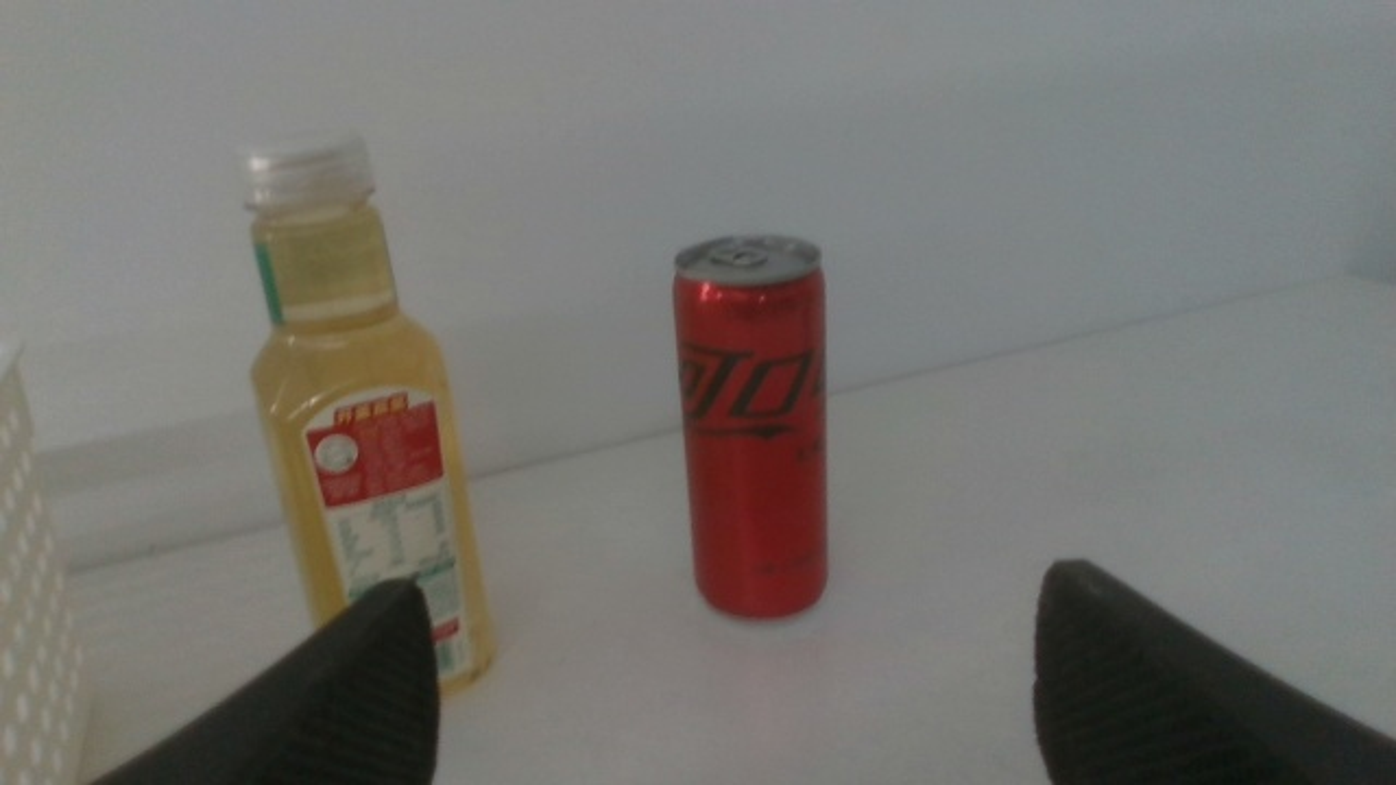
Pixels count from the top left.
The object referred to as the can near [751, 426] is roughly 153 mm long.
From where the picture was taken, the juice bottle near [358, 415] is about 318 mm away.
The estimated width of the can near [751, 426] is 53 mm.
